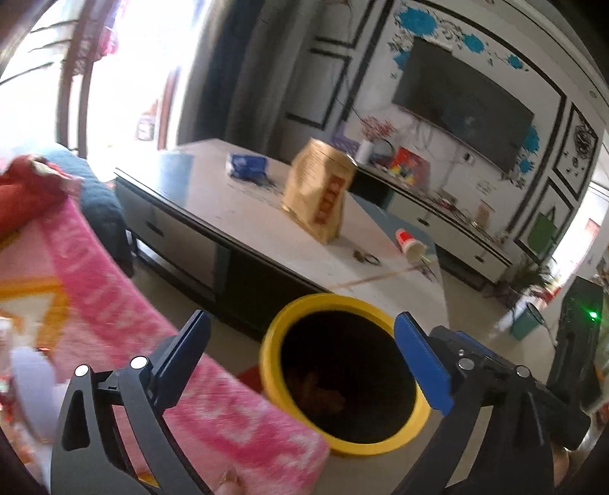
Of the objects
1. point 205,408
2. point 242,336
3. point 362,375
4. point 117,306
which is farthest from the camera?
point 242,336

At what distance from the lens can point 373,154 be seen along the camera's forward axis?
1.88 metres

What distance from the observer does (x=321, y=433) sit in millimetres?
185

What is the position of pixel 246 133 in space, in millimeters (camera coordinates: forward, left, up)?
(1871, 507, 1053)

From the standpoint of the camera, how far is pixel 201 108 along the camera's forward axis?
1.35 m

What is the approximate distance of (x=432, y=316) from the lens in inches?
21.49

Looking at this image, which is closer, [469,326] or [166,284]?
[166,284]

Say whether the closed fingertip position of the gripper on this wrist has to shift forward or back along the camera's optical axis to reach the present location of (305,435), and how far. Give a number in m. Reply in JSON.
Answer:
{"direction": "forward", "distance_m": 0.029}

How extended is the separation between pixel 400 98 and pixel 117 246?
2091mm

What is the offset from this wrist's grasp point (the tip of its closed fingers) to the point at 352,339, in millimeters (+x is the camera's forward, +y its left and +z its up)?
(271, -91, -127)

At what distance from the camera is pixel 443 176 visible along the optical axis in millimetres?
1724

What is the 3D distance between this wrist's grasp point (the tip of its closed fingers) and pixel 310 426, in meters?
0.16

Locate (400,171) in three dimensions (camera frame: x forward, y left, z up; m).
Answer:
(1.802, -0.829, 0.679)

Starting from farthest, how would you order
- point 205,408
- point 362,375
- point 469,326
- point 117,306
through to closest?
point 469,326 > point 362,375 > point 117,306 > point 205,408

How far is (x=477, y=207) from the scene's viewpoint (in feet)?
5.53

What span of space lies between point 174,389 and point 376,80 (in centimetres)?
226.2

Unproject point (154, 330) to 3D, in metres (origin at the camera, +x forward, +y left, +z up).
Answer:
(0.186, 0.146, -0.079)

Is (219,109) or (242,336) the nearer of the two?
(242,336)

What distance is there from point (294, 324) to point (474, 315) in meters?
1.78

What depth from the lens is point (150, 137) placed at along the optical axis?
6.681ft

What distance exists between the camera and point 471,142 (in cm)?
143.7

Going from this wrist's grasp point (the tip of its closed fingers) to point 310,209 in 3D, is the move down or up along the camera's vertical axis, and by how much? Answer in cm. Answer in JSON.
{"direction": "up", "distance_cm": 14.4}

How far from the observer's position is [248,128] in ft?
6.07

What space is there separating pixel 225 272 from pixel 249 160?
473 mm

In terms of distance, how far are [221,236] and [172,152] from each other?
66.4cm

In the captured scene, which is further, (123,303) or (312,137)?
(312,137)

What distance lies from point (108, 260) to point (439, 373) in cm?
33.9
